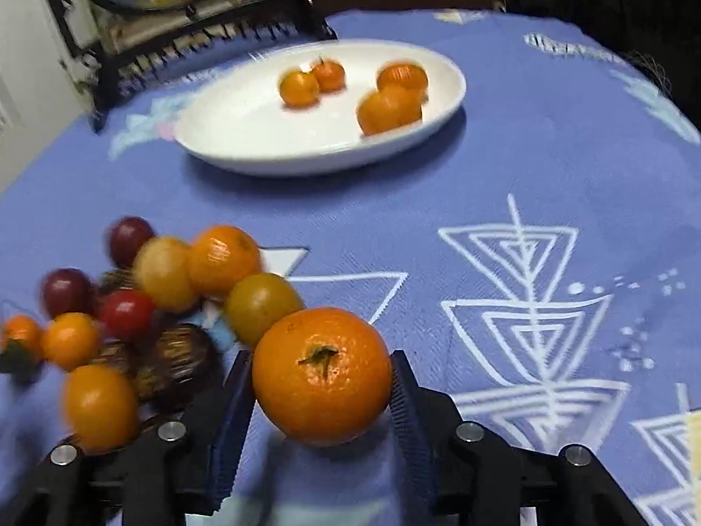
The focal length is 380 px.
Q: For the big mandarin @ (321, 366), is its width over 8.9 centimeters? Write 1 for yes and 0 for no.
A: 0
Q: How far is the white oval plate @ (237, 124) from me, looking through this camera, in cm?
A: The camera is 33.7 centimeters from the white oval plate @ (237, 124).
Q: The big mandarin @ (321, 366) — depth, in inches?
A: About 3.9 inches.
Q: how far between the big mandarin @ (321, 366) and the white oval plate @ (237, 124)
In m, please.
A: roughly 0.300 meters
